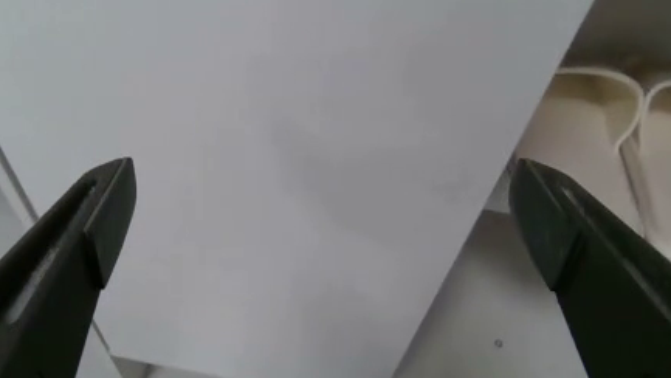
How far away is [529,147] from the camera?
0.341 m

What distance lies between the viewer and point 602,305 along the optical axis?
9.4cm

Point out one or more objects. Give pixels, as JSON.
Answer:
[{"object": "cream slippers", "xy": [667, 155]}, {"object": "shelf", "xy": [527, 309]}]

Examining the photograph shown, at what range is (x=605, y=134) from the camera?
13.47 inches

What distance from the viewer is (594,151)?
33.6cm

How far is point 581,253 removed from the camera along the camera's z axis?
0.101m

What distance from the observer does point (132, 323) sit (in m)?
0.424

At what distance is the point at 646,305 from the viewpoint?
8.3 centimetres
